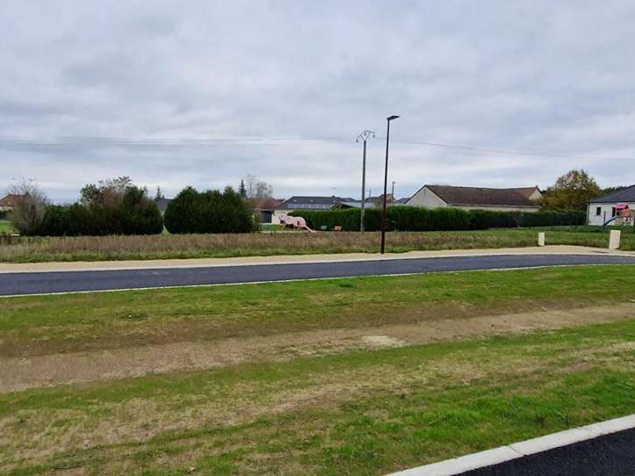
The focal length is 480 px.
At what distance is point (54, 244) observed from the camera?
19.9 metres

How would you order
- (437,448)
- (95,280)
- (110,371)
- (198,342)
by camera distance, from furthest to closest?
(95,280) → (198,342) → (110,371) → (437,448)

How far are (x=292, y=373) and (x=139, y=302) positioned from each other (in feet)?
16.1

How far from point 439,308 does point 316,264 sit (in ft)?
26.5

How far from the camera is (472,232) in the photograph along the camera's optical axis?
44.0m

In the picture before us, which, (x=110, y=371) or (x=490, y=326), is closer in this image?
(x=110, y=371)

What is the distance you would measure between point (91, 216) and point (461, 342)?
29.0 metres

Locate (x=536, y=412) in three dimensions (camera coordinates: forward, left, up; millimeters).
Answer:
(4637, -1956, -1588)

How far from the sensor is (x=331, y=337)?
8167 mm

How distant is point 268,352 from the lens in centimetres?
716

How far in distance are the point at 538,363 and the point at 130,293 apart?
8.07 meters

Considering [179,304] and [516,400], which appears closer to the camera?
[516,400]

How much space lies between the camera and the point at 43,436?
12.8 ft

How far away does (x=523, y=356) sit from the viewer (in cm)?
694

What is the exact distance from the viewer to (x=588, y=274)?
15558 millimetres

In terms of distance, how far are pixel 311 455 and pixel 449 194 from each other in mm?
72468

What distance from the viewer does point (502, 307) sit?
11.3 meters

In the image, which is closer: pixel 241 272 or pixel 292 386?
pixel 292 386

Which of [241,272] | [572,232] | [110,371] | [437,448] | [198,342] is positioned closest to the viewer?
[437,448]

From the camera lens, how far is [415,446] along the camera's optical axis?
383 centimetres

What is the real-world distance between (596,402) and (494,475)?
2091 mm

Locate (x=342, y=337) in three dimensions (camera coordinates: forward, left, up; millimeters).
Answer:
(8182, -377, -1683)

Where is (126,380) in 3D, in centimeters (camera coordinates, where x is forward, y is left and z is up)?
(563, 236, -176)
